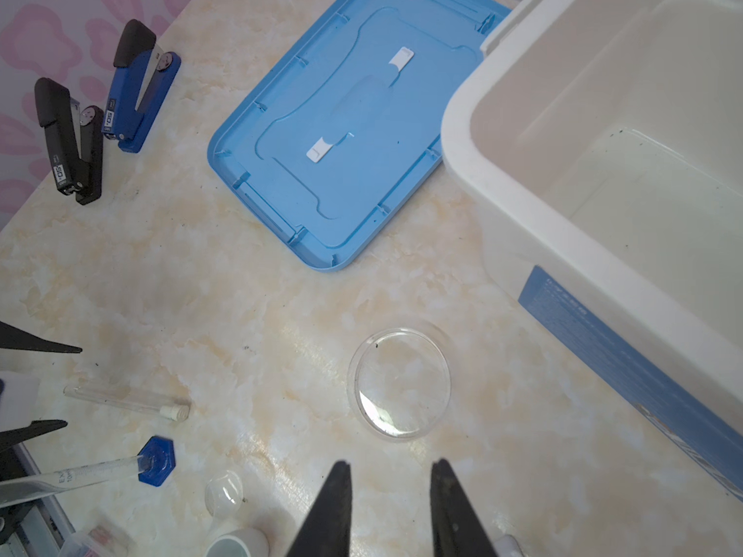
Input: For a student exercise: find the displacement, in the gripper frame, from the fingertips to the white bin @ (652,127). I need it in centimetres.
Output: right 23.7, then up 7.9, then forward 25.5
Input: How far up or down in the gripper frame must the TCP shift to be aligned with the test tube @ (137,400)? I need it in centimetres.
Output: down 16.6
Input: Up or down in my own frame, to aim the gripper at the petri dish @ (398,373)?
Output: down
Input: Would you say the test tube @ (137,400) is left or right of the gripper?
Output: left
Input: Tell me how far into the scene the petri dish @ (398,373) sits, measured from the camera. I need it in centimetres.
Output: 29.8
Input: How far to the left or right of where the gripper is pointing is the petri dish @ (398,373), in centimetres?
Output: right 1.2
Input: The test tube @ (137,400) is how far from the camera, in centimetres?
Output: 35.0
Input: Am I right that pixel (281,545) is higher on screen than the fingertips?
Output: no
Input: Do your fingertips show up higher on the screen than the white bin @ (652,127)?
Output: no
